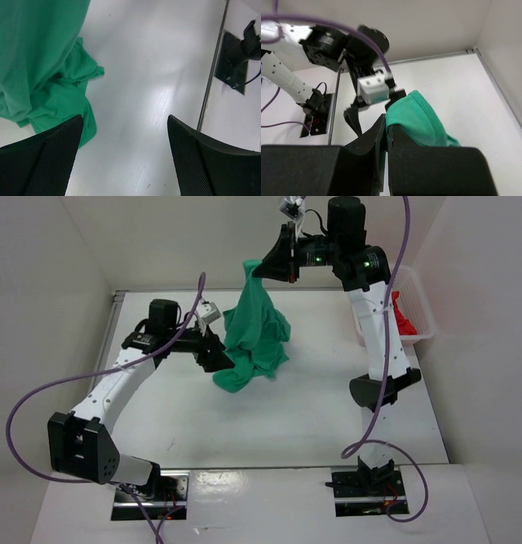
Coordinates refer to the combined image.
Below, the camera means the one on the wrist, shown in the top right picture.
Depth-wise, of the spot at pixel (319,99) and the green shirt at (420,118), the nearer is the green shirt at (420,118).
The distance between the lens and the white desk at (457,90) is 27.5 in.
The Euclidean distance from the spot at pixel (292,51) to the green shirt at (420,118) measures 13.3 in.
The photo places the spot at pixel (282,177) at a depth of 1.2 in.
